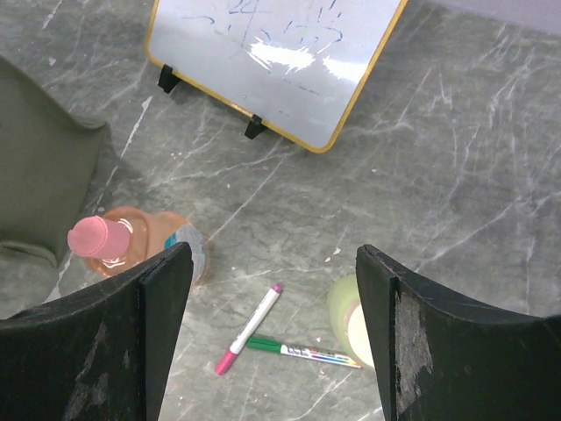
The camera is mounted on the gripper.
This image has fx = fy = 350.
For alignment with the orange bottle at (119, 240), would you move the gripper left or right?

left

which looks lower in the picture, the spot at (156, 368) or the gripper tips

the spot at (156, 368)

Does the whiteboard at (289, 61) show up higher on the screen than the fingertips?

yes

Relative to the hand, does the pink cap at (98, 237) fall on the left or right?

left

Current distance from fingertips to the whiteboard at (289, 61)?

around 32.6cm

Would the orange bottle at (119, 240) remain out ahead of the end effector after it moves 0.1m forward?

no

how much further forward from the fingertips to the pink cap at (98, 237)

around 5.6cm

